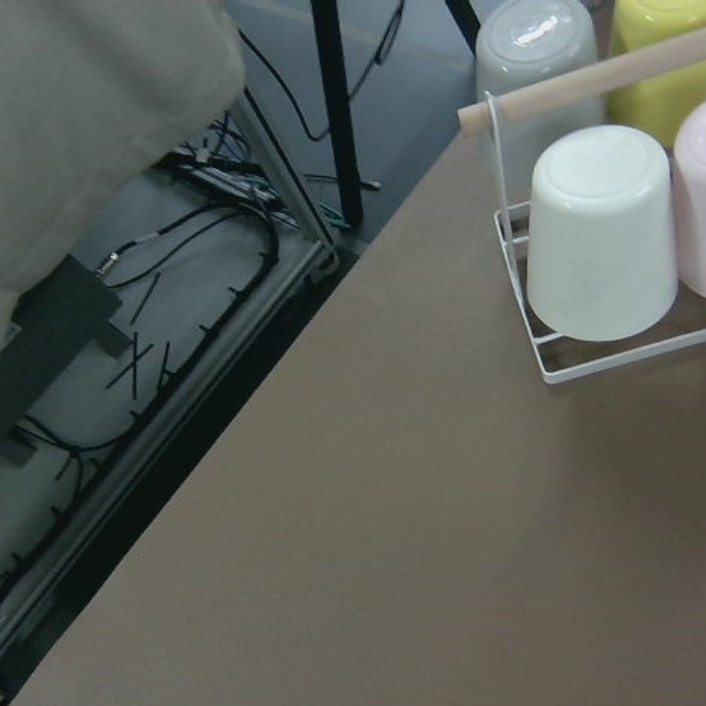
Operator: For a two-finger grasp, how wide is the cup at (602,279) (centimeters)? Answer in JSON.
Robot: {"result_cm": 6.2}
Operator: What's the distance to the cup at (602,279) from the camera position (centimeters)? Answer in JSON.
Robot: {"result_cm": 32.0}
